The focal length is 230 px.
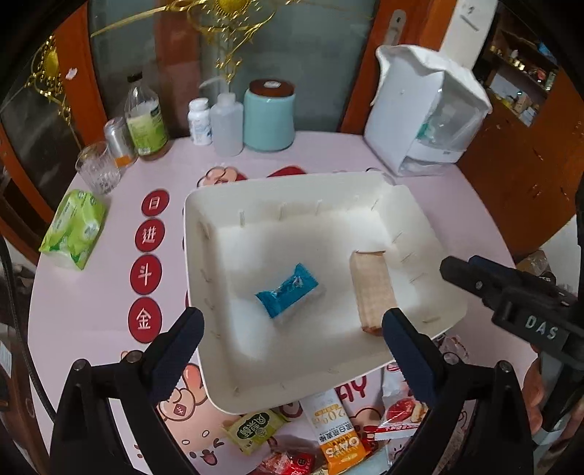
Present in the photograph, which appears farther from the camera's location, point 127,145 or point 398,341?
point 127,145

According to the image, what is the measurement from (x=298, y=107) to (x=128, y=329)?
569 mm

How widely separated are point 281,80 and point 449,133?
382 mm

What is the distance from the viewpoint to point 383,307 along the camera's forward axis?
28.1 centimetres

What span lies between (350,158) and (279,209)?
0.250 m

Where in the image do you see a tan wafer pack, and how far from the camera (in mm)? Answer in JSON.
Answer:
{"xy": [372, 292], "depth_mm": 293}

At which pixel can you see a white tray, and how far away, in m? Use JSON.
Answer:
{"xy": [292, 179], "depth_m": 0.281}

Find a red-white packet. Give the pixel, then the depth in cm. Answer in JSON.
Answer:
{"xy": [398, 413], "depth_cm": 18.8}

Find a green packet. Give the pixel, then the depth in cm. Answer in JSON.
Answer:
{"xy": [256, 429], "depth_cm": 18.5}

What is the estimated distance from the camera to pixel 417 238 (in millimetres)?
297

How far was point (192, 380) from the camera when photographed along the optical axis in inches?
8.55

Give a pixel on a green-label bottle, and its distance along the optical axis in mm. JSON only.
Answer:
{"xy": [146, 120], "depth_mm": 304}

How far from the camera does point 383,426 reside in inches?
7.64

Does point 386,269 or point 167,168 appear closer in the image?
point 386,269

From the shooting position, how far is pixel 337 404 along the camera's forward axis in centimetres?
20.3

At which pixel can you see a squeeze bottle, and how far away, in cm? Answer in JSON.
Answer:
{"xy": [228, 124], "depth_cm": 35.5}

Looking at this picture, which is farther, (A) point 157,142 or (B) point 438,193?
(B) point 438,193

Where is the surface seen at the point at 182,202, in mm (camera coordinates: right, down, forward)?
(-180, -76, 342)

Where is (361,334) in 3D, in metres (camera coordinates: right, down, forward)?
(0.094, 0.114, 0.270)

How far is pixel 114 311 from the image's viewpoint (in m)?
0.236

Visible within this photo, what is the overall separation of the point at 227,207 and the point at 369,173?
0.696ft

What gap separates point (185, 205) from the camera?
235mm

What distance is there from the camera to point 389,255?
0.342 m
